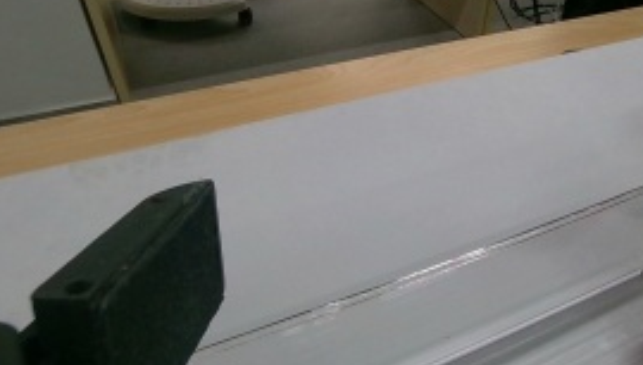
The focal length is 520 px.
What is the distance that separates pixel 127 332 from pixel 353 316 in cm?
21.0

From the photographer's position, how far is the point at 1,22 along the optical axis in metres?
1.252

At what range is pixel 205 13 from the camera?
70.91 inches

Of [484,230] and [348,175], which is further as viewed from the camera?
[348,175]

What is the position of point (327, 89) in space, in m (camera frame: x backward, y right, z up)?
(-0.469, 0.007, 0.084)

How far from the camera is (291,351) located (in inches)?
10.07

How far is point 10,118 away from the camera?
1.402m

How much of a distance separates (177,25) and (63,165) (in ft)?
5.493

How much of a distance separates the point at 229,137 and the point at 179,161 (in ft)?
0.133

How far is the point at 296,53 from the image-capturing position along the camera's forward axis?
1741mm

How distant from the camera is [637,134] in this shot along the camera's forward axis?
37.3 cm

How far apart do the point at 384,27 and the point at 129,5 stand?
2.881 ft

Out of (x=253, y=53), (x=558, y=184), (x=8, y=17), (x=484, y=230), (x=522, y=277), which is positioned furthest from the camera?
(x=253, y=53)

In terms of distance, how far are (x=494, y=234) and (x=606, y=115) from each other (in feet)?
0.580

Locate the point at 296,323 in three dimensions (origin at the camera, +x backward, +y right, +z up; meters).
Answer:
(-0.268, -0.012, -0.072)

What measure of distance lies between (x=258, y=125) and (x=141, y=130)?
0.099m

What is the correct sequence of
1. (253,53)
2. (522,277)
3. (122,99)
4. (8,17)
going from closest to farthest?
1. (522,277)
2. (8,17)
3. (122,99)
4. (253,53)

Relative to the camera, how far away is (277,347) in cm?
25.9

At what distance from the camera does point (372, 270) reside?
0.952ft

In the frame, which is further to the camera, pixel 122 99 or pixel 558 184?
pixel 122 99

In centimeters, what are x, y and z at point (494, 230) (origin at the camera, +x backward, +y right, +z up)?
(-30.7, 10.6, -2.9)

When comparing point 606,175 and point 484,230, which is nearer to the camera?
point 484,230

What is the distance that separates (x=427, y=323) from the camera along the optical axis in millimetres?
262
